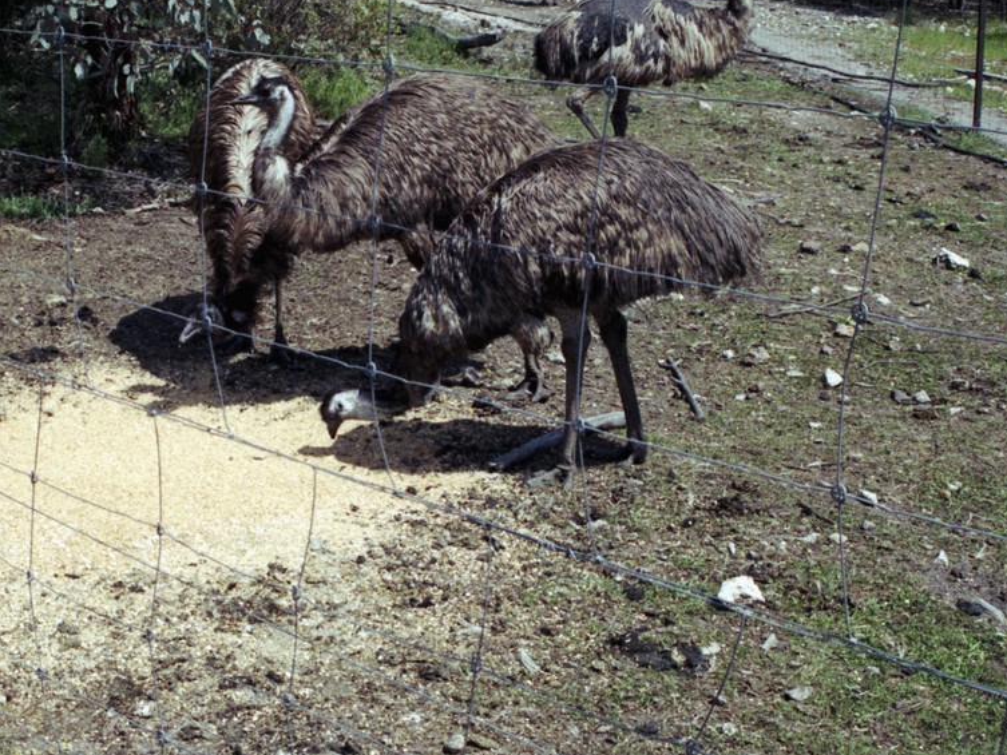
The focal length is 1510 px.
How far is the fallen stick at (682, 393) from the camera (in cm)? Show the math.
Opposite edges: (664, 358), (704, 419)
True span ≈ 35.4 cm
Span in pixels = √((704 - 664)² + (419 - 358)²) = 73 px
Distance from the camera = focal length · true span / span in pixels = 1510 · 35.4 / 73 = 732.2 cm
